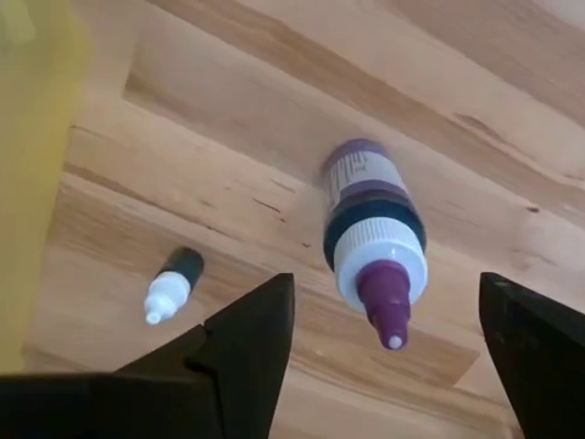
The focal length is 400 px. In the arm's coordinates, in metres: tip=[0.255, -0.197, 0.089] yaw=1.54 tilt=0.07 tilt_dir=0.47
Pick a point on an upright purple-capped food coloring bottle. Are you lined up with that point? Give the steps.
Upright purple-capped food coloring bottle: pixel (371, 232)
Where the gripper would land: (390, 289)
Offset right in the image ≈ -0.004 m
Offset up in the image ≈ 0.013 m
Image right, in the arm's axes = (cos(yaw), sin(yaw)) = (cos(1.54), sin(1.54)) = (0.031, 1.000)
Image up, in the arm's axes = (-sin(yaw), cos(yaw)) = (-1.000, 0.031)
Move = offset right · image right + offset up · image up = -0.004 · (0.031, 1.000) + 0.013 · (-1.000, 0.031) = (-0.013, -0.004) m
Target = tip + move = (0.255, -0.197) + (-0.013, -0.004) = (0.242, -0.201) m
Distance to move = √((-0.013)² + (-0.004)²) = 0.014 m
Lined up (within 0.02 m)? 0.014 < 0.02, so yes
